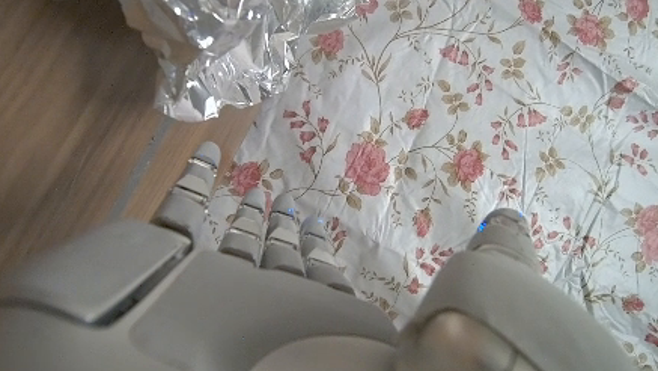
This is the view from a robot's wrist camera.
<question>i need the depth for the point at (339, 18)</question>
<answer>35.2 cm</answer>
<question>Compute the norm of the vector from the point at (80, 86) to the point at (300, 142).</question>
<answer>39.8 cm</answer>
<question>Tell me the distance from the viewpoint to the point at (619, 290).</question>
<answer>61.8 cm</answer>
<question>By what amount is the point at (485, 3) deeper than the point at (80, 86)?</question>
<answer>43.6 cm</answer>
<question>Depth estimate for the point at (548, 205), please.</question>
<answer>60.5 cm</answer>
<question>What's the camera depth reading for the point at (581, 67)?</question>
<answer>62.7 cm</answer>
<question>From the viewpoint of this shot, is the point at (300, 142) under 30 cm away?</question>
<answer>nope</answer>
